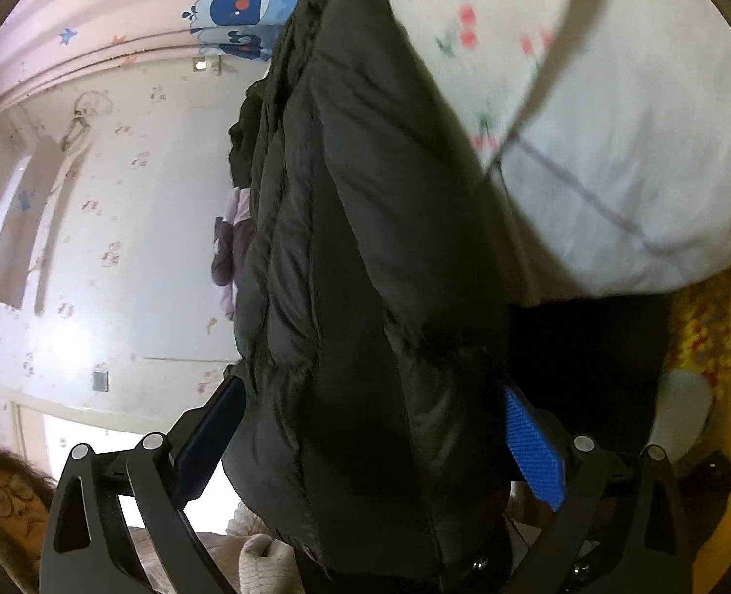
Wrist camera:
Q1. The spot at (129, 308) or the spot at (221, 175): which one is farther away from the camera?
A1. the spot at (221, 175)

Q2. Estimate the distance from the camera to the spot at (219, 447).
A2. 8.4 cm

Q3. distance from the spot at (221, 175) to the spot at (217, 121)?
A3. 40.4 cm

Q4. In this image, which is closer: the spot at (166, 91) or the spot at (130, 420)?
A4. the spot at (130, 420)

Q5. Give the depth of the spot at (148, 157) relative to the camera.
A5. 114.4 cm

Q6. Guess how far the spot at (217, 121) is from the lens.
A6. 131.9 cm

